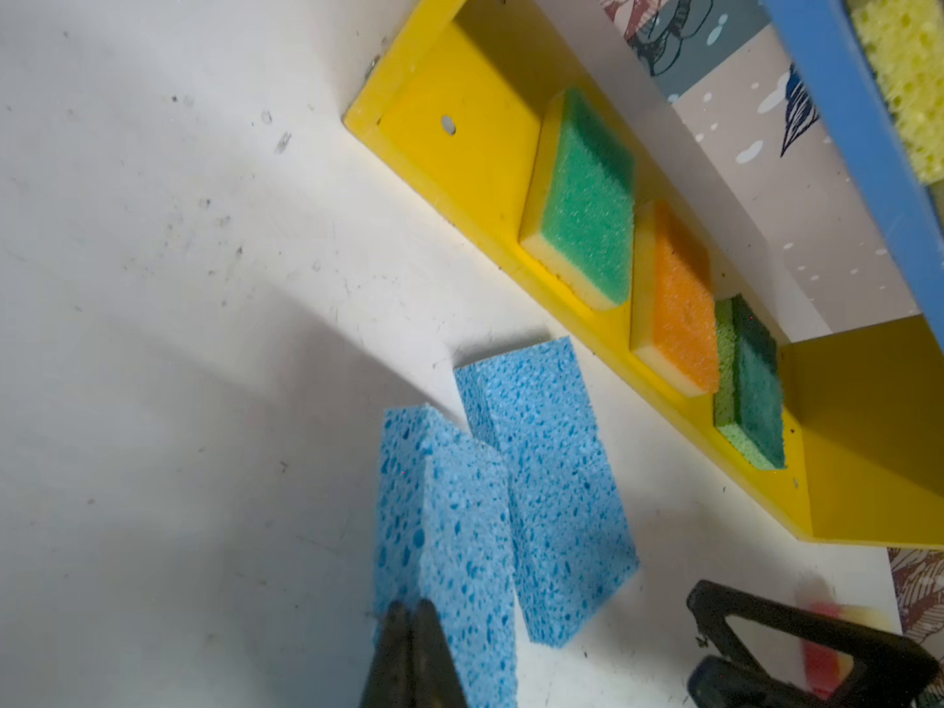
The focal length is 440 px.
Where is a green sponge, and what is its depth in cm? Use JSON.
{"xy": [745, 401], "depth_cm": 32.0}
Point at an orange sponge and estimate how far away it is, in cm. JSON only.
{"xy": [672, 293], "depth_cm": 28.3}
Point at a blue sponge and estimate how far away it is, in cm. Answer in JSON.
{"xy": [442, 522], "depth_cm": 11.5}
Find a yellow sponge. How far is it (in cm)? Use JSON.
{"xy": [896, 17], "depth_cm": 13.0}
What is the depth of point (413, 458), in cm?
11.6
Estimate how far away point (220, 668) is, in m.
0.127
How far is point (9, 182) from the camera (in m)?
0.125
